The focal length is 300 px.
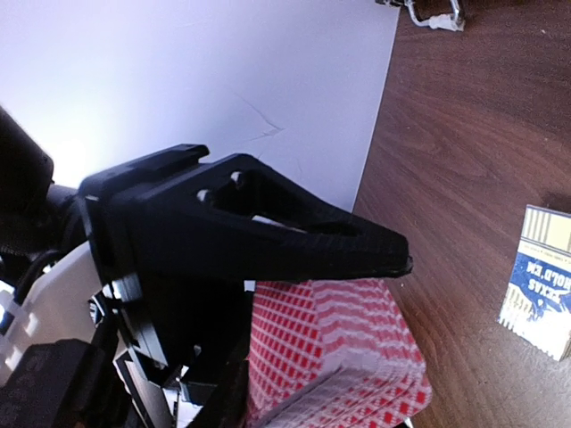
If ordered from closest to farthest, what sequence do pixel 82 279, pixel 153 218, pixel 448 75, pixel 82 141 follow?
1. pixel 153 218
2. pixel 82 279
3. pixel 448 75
4. pixel 82 141

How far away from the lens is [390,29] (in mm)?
406

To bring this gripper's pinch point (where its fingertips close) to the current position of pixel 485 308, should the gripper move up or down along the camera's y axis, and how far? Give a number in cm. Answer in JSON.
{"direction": "down", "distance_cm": 2.9}

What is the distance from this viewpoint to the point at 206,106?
1.554ft

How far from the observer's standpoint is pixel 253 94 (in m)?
0.468

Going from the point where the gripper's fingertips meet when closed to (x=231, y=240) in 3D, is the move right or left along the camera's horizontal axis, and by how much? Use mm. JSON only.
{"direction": "left", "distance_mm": 17}

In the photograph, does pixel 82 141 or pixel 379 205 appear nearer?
pixel 379 205

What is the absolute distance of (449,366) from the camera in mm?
246

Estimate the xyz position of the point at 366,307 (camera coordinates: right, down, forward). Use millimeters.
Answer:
(19, 24, 72)

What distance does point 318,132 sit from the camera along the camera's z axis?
499 millimetres

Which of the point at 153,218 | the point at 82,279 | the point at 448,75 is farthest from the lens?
the point at 448,75

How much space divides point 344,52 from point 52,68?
51.6 centimetres

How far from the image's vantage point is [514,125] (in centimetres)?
19.7

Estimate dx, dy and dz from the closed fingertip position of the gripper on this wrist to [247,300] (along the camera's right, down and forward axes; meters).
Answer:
(-0.023, -0.011, 0.052)

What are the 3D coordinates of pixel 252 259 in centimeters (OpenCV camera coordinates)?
(-1.0, 1.2, 7.8)

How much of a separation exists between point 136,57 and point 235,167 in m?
0.449

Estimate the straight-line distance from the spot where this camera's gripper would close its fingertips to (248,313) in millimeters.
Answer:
48

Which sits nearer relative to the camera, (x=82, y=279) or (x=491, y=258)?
(x=82, y=279)

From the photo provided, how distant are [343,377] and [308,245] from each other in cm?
3.6

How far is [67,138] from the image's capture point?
46.2 cm

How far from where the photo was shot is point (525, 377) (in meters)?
0.157

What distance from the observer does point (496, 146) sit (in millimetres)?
218

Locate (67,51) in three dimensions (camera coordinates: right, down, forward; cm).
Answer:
(-38.6, -27.9, 37.4)

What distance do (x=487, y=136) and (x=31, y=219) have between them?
0.332 meters

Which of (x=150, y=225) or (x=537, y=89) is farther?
(x=537, y=89)

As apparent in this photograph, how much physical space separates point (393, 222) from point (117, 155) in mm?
492
